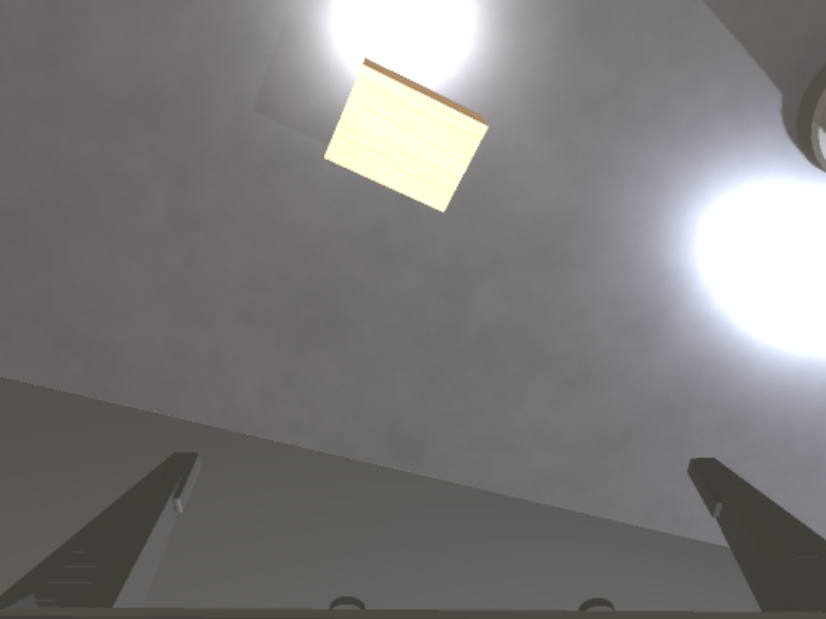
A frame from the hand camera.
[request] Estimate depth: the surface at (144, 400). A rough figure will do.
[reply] 508 millimeters.
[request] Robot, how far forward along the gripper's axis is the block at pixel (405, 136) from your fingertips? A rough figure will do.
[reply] 276 millimeters.
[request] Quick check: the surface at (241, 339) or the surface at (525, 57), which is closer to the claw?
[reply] The surface at (525, 57).
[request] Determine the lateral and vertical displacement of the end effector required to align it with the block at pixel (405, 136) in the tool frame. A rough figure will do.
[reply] Left 10 millimeters / up 11 millimeters.
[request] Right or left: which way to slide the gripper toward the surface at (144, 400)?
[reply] Left.
